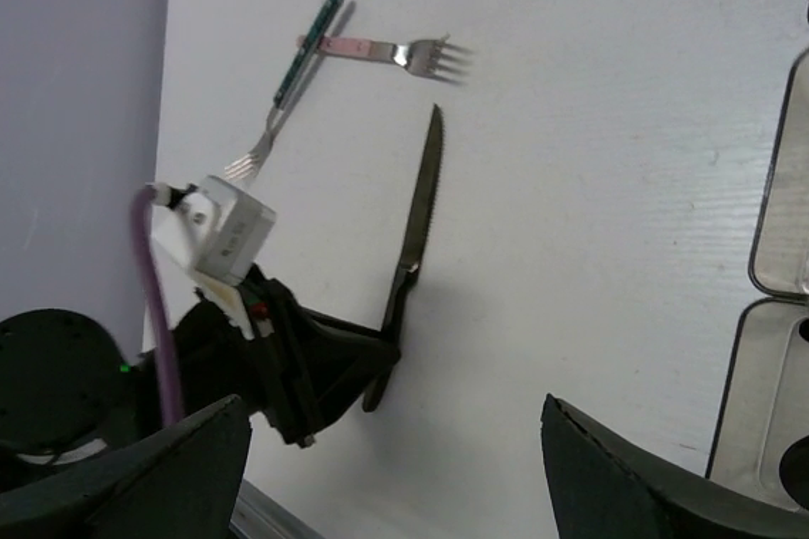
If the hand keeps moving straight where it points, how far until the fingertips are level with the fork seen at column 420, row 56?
31.2 centimeters
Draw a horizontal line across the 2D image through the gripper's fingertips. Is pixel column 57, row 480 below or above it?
below
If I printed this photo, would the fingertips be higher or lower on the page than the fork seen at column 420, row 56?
lower
